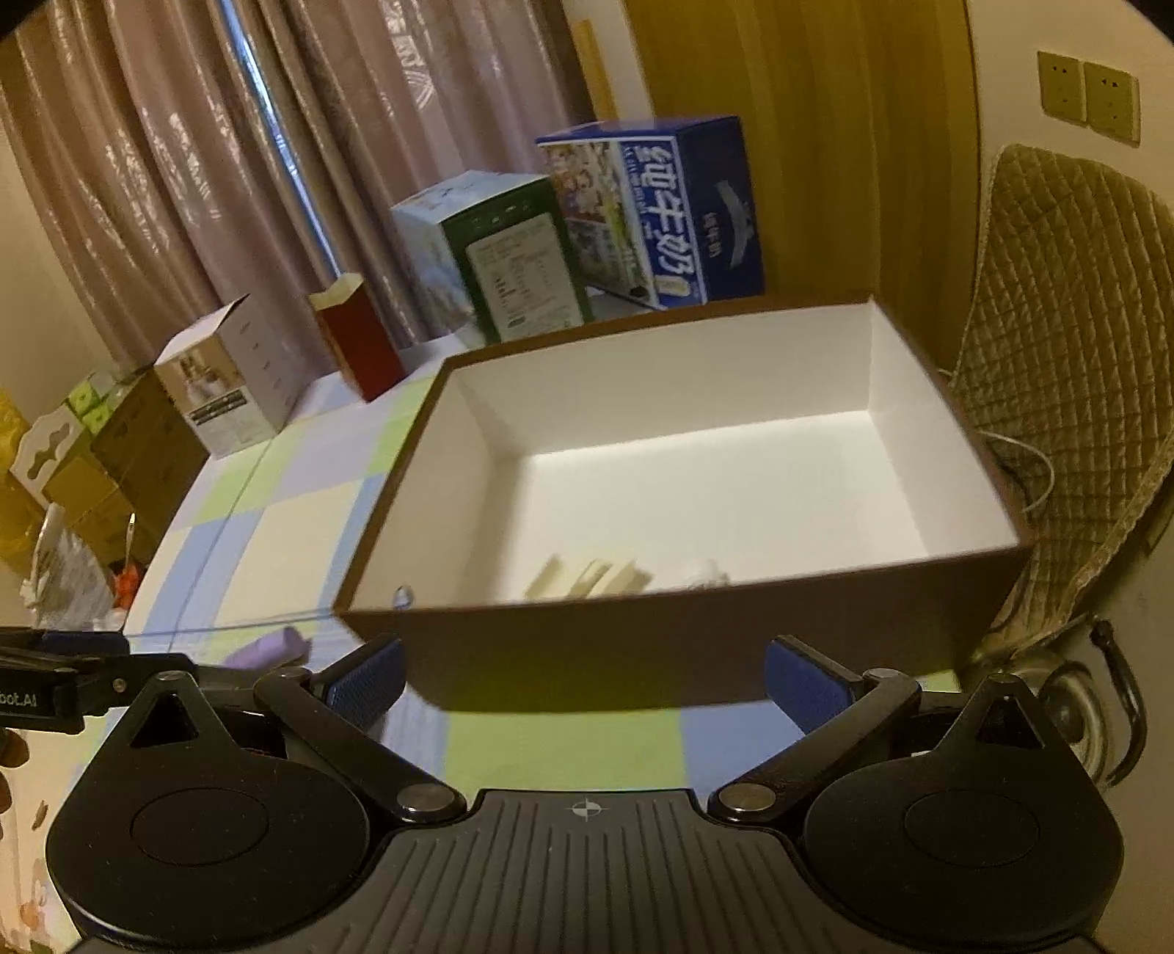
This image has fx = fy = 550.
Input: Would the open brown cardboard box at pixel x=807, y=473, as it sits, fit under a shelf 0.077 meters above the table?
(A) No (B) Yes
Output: (A) No
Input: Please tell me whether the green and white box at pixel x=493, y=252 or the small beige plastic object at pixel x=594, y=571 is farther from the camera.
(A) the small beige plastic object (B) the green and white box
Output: (B) the green and white box
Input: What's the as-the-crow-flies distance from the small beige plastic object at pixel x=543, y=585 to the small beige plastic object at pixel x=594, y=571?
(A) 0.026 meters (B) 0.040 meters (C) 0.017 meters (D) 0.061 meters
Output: (B) 0.040 meters
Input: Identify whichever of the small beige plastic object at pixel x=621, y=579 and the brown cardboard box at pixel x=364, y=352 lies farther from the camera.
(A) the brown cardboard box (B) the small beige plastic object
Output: (A) the brown cardboard box
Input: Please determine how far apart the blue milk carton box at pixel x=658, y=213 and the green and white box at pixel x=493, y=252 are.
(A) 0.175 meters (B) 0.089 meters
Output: (A) 0.175 meters
